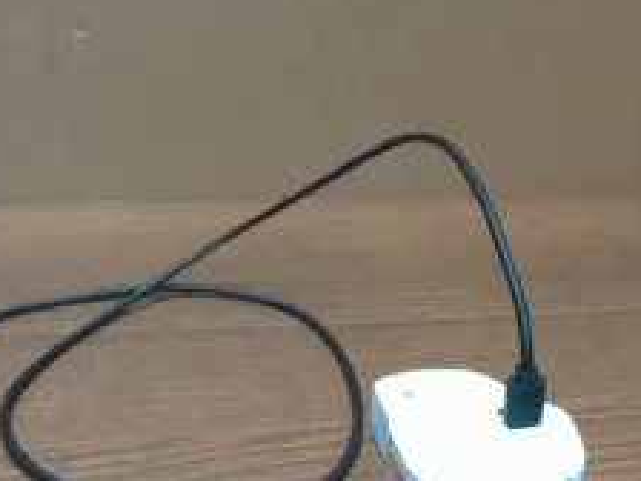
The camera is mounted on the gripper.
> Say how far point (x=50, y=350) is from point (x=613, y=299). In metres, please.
~0.316 m.
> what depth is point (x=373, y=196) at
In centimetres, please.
~65.0 cm.
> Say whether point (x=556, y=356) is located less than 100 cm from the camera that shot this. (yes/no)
Yes.
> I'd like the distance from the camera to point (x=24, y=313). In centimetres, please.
~48.7 cm.
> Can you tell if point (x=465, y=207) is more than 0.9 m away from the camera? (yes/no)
No.
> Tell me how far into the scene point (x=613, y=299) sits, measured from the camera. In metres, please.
~0.542 m.
